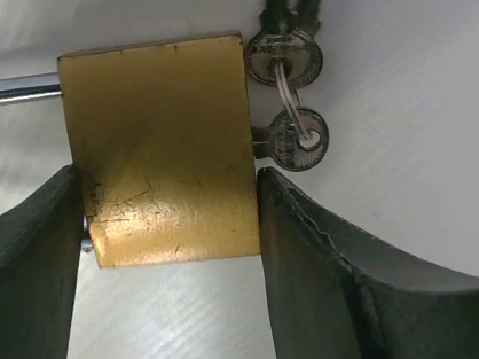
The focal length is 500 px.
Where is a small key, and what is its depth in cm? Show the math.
Location: (295, 153)
Edge pixels: (290, 118), (290, 170)
Size in the image = 170 - 118 = 52 px
Actual size ≈ 1.7 cm
Distance from the camera = focal length * actual size / size in the image = 500 * 1.7 / 52 = 16.3 cm
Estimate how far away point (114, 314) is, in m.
0.205
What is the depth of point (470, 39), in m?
0.137
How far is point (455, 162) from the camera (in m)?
0.158
